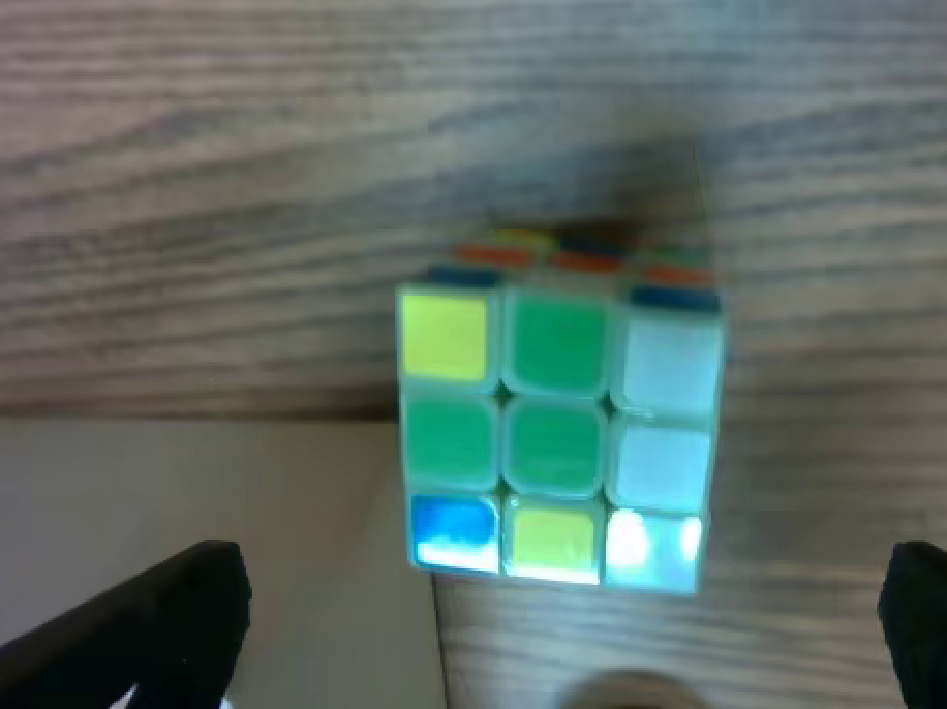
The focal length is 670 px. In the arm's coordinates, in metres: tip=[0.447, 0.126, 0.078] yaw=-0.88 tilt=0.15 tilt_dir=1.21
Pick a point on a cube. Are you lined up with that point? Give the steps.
Cube: pixel (654, 542)
Where the gripper would land: (566, 483)
Gap right in the image ≈ 0.016 m
Gap up in the image ≈ -0.012 m
Image right, in the arm's axes = (cos(yaw), sin(yaw)) = (cos(-0.88), sin(-0.88)) = (0.637, -0.771)
Image up, in the arm's axes = (-sin(yaw), cos(yaw)) = (0.771, 0.637)
Move = gap right × image right + gap up × image up = 0.016 × (0.637, -0.771) + (-0.012) × (0.771, 0.637) = (0.001, -0.020) m
Goal = tip + move = (0.447, 0.126) + (0.001, -0.020) = (0.448, 0.106) m
Length of the move = √(0.001² + (-0.020)²) = 0.02002 m
Lined up (within 0.02 m)? 0.02002 ≥ 0.02, so no
